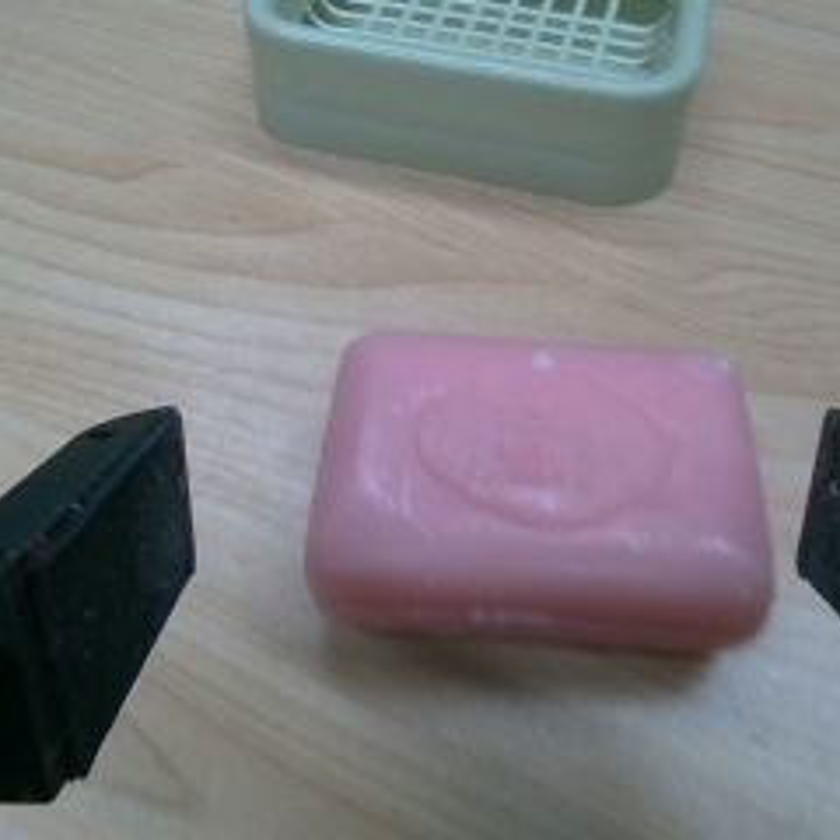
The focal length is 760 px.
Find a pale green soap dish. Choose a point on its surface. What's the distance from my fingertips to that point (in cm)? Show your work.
Where the fingertips would meet: at (493, 464), depth ≈ 11.2 cm
Pale green soap dish: at (523, 96), depth ≈ 18.9 cm
Forward = object depth - fingertip depth = 18.9 - 11.2 = 7.7 cm
Right of the fingertips ≈ 1.4 cm
Down from the fingertips ≈ -8.7 cm
Distance = √(forward² + right² + down²) = √(7.7² + 1.4² + (-8.7)²) = 11.7 cm
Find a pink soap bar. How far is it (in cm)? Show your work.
Position in the image: (540, 502)
Opposite edges: (319, 475), (762, 507)
Size in the image = √((762 - 319)² + (507 - 475)²) = 444 px
Physical size ≈ 7.4 cm
Depth = focal length · physical size / size in the image = 760 · 7.4 / 444 = 12.7 cm
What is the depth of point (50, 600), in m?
0.065
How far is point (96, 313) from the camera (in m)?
0.183
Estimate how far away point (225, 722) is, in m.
0.132
